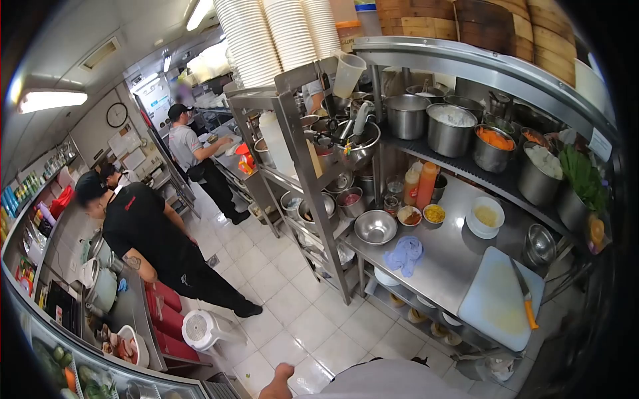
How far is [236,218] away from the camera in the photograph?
7.721 ft

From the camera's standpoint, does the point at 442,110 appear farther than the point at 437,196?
No

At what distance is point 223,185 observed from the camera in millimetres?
2155

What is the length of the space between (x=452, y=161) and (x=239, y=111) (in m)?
0.727

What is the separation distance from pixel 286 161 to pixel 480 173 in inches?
24.20

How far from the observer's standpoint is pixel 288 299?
158.6 centimetres

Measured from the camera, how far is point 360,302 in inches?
55.63

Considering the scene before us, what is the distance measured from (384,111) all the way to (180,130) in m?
1.731

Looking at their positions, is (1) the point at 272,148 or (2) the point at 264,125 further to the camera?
(1) the point at 272,148

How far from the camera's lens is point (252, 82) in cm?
52.6

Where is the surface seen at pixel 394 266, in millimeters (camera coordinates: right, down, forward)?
(326, 255, 733)

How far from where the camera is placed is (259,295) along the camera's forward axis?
1.643 m

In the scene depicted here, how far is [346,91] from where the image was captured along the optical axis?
504 mm

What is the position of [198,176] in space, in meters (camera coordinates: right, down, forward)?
(-1.067, -0.236, 1.732)

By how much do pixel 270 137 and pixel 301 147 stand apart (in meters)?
0.177

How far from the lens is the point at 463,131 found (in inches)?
16.51

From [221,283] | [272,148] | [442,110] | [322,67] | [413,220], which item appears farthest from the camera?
[221,283]

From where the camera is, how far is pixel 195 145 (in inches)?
61.22

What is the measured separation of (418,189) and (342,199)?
358 mm

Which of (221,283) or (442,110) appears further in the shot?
(221,283)

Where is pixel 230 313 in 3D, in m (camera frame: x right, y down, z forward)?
(-0.718, 0.997, 1.525)

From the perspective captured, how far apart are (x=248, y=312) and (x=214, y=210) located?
1.670 meters

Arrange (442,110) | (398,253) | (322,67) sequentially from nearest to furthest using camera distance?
(322,67) < (442,110) < (398,253)
